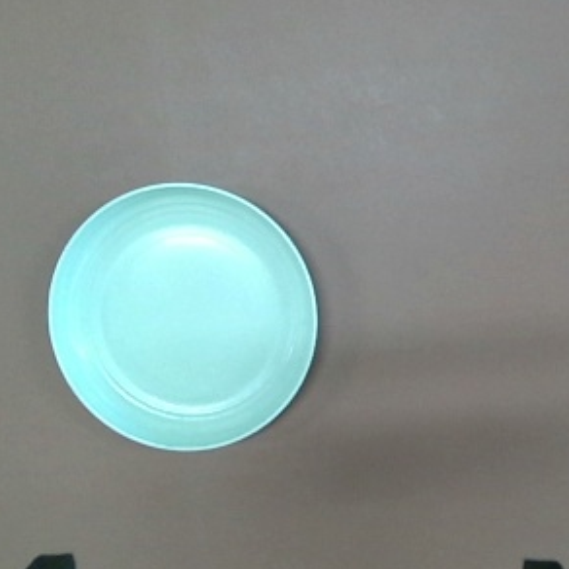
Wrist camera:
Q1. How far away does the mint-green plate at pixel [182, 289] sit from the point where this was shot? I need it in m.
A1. 0.569m

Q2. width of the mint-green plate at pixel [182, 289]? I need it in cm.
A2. 20.0cm

